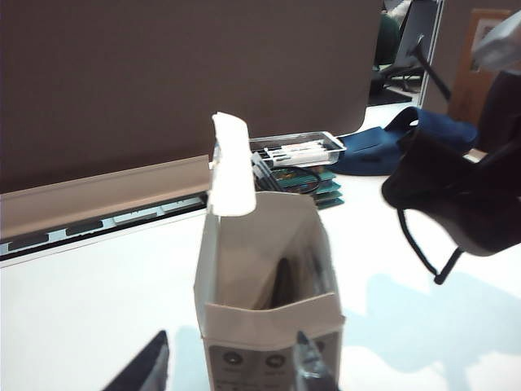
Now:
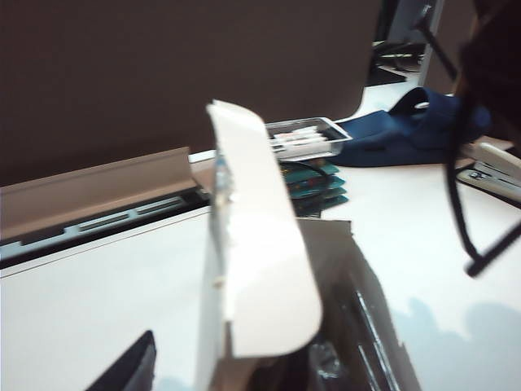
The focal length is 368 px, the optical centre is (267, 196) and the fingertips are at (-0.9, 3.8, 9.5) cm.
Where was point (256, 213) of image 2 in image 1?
[232, 168]
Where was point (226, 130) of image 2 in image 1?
[221, 129]
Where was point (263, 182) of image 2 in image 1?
[238, 155]
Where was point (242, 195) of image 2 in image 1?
[225, 159]
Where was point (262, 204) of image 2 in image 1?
[235, 165]
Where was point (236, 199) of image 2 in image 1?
[222, 161]
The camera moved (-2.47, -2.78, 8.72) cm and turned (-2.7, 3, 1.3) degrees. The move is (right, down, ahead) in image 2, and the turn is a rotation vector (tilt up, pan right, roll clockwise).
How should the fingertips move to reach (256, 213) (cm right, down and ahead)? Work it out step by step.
Match in image 1: (232, 168)
Lens distortion: small
Without the rotation = (232, 168) rotated by (2.7, -3, -1.3) degrees = (211, 151)
Shift in y = 151 - 213 = -62 px
Pixels from centre = 151 - 196 = -45 px
Depth = (focal length * move down - pixels from centre * move ahead) / shift = (368 * (-2.78) - (-45) * 8.72) / (-62) = (-1023.04 - (-392.4)) / (-62) = -630.64 / (-62) = 10.2 cm
Right of the camera = (x - centre x) * depth / focal length = (256 - 267) * 10.2 / 368 = -0.3 cm
Down from the camera = (y - centre y) * depth / focal length = (213 - 196) * 10.2 / 368 = 0.5 cm
Offset = (right, down, depth) - fingertips = (-0.3, 0.5, 10.2) - (-0.9, 3.8, 9.5) = (0.6, -3.3, 0.7) cm
Would closing now pinch that exact spot? no
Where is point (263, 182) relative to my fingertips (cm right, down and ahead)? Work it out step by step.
Match in image 1: (238, 155)
Lens distortion: small
Without the rotation = (238, 155) rotated by (2.7, -3, -1.3) degrees = (217, 138)
Shift in x = 217 - 263 = -46 px
Pixels from centre = 217 - 267 = -50 px
Depth = (focal length * move right - pixels from centre * move ahead) / shift = (368 * (-2.47) - (-50) * 8.72) / (-46) = (-908.96 - (-436)) / (-46) = -472.96 / (-46) = 10.3 cm
Right of the camera = (x - centre x) * depth / focal length = (263 - 267) * 10.3 / 368 = -0.1 cm
Down from the camera = (y - centre y) * depth / focal length = (182 - 196) * 10.3 / 368 = -0.4 cm
Offset = (right, down, depth) - fingertips = (-0.1, -0.4, 10.3) - (-0.9, 3.8, 9.5) = (0.8, -4.2, 0.8) cm
Would closing now pinch that exact spot? no
